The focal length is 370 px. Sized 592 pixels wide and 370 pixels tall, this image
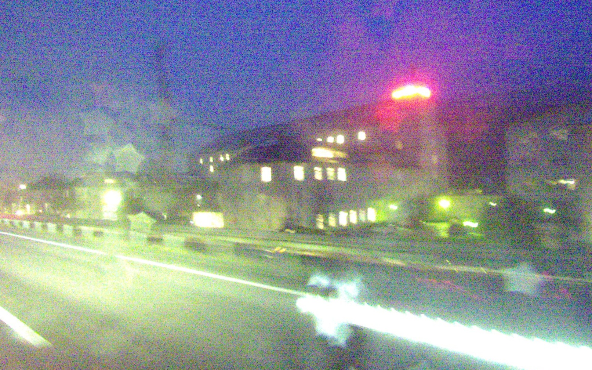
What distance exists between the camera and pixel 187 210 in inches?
2704

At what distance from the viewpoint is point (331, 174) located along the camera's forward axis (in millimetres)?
57157

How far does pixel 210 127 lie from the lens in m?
20.1

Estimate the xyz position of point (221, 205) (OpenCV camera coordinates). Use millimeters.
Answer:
(-11616, 3114, 56178)

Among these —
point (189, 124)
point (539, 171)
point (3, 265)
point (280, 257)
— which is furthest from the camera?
point (539, 171)

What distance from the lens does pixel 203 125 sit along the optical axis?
1993 cm

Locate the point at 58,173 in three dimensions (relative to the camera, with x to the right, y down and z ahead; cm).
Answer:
(-4424, -202, 6579)

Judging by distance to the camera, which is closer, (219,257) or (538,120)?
(219,257)

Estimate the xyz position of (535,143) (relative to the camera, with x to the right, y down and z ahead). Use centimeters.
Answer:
(4229, -711, 6773)

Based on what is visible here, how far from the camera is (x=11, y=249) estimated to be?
1142 cm

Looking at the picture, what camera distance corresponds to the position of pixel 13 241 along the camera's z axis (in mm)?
13944

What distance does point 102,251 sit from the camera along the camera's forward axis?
10.7 meters

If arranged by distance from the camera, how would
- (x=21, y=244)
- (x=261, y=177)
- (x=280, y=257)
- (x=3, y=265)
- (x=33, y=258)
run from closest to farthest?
1. (x=3, y=265)
2. (x=33, y=258)
3. (x=21, y=244)
4. (x=280, y=257)
5. (x=261, y=177)

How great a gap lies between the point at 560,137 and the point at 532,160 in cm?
539

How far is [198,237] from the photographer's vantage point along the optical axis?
29.7 feet

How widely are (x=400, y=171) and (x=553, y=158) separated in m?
25.3

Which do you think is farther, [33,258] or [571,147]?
[571,147]

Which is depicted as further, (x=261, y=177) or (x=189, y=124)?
(x=261, y=177)

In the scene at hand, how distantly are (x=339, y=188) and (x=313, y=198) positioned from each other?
49.2 ft

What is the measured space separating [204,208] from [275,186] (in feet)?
70.8

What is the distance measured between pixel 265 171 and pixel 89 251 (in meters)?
40.4

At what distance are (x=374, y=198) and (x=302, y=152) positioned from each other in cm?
1872

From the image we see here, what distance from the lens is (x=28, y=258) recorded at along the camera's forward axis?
9256 millimetres
